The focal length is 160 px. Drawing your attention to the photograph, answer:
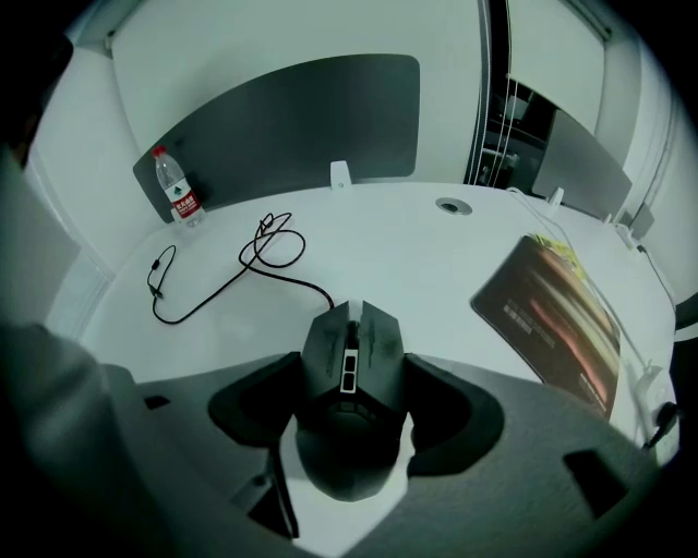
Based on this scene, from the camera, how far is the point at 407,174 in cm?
30.5

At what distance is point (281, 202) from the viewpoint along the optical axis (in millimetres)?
320

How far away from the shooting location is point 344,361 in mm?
95

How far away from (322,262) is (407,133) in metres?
0.289

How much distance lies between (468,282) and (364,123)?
12.17 inches

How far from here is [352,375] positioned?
0.089 m

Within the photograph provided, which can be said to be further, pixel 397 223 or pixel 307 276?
pixel 397 223

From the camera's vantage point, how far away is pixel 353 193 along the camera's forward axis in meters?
0.306

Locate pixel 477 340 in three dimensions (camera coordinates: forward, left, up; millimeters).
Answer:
(114, -106, -56)

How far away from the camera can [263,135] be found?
9.48 inches

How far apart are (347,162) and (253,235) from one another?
0.229 metres

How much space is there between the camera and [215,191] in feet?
1.060

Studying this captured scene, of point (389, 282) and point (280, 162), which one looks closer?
point (389, 282)

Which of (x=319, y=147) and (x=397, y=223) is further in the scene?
(x=319, y=147)

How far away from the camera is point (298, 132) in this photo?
0.243 meters

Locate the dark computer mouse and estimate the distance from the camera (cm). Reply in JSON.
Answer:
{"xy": [350, 375], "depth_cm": 8.9}

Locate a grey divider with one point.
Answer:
(285, 119)

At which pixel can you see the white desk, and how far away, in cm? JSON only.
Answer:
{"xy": [426, 252], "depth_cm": 18.4}

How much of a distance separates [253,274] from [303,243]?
0.077 meters

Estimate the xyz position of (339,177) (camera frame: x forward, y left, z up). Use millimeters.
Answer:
(309, 26, 202)
